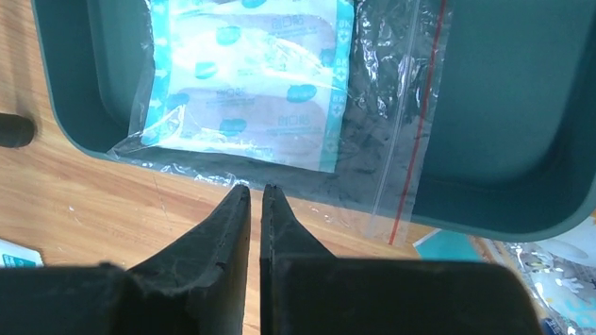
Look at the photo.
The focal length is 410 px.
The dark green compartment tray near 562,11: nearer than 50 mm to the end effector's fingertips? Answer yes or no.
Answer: No.
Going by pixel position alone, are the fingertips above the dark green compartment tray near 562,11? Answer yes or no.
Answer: No.
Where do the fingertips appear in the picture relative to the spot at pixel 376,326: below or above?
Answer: Above.
